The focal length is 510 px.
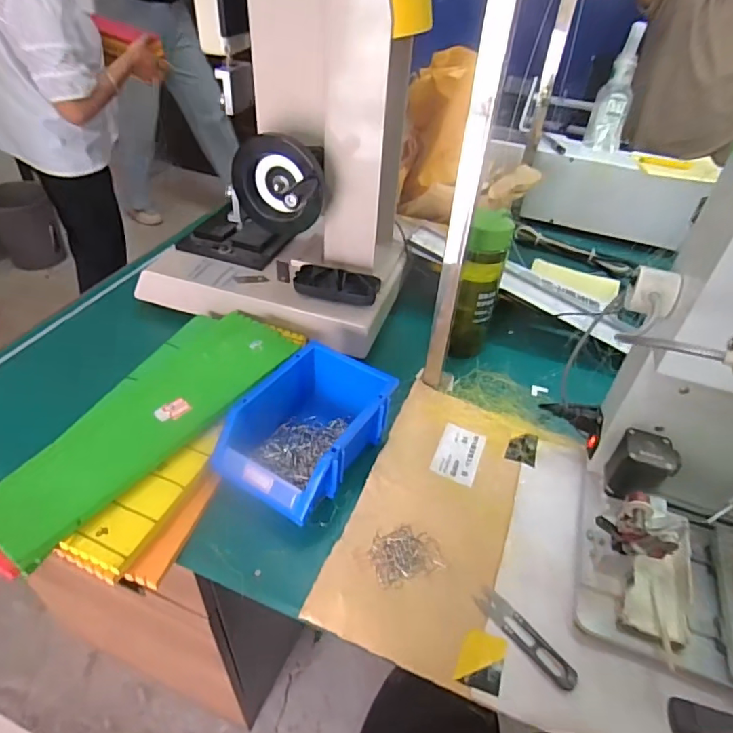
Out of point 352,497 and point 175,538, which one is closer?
point 175,538

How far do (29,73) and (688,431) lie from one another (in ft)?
4.932

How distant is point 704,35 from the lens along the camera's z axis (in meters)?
1.102

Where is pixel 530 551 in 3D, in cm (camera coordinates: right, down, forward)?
(16.2, 18.3, 50.7)

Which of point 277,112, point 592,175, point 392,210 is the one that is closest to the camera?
point 277,112

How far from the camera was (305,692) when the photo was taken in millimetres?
1049

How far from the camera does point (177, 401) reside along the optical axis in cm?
54.8

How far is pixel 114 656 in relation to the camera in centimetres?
106.9

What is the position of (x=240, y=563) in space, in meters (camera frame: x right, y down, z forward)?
(-0.119, 0.186, 0.485)

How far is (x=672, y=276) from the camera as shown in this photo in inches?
16.88

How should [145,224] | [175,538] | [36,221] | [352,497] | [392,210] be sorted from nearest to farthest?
[175,538]
[352,497]
[392,210]
[36,221]
[145,224]

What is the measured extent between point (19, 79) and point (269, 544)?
132.6 centimetres

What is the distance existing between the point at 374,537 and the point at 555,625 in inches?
7.08

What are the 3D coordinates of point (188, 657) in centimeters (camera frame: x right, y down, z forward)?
(-37.4, 61.0, 107.6)

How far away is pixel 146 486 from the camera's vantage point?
0.496m

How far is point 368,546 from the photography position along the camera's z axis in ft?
1.639

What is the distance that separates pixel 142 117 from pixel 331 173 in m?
2.047

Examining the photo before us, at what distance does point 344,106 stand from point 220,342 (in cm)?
31.1

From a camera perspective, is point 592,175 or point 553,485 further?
point 592,175

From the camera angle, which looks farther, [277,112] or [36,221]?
[36,221]

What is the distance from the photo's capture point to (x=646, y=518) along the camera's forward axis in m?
0.386

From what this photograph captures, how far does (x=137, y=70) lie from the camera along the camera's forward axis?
1420mm

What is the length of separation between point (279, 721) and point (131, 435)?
31.74 inches
